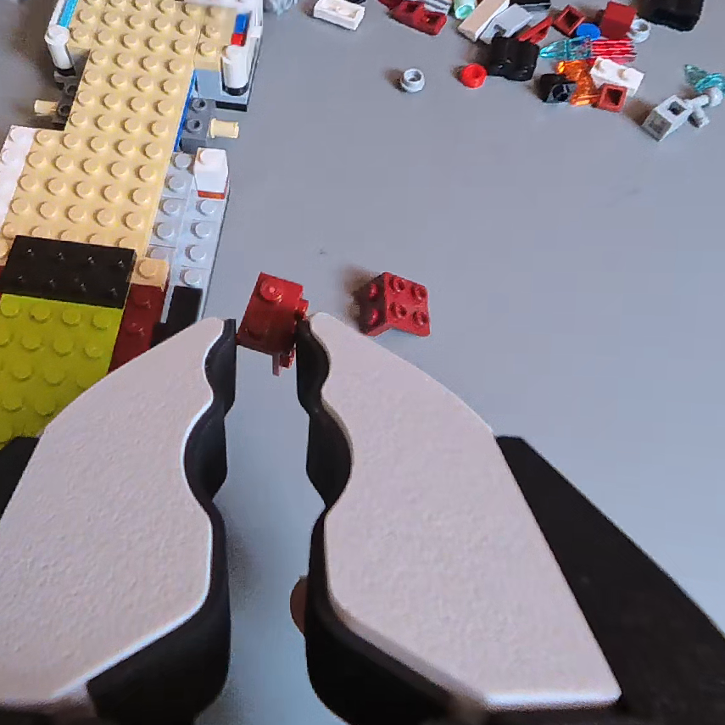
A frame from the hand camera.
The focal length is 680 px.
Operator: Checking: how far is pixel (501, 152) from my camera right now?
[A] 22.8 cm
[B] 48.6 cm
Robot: [A] 22.8 cm
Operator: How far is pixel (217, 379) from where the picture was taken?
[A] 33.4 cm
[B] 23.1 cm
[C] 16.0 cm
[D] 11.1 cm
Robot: [D] 11.1 cm
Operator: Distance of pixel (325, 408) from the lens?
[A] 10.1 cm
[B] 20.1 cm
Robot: [A] 10.1 cm
